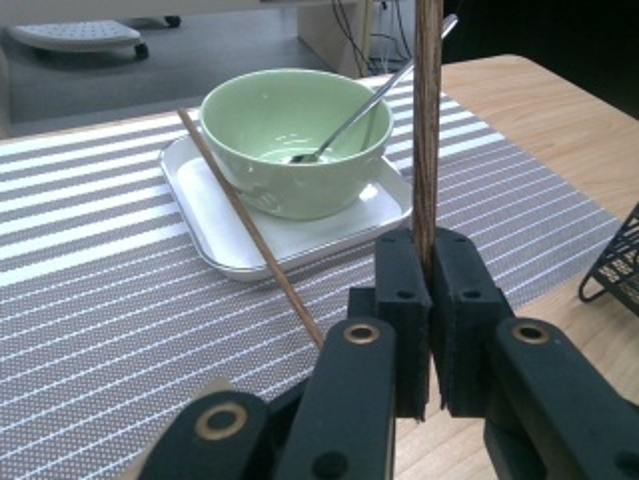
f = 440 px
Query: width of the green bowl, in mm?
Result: 99
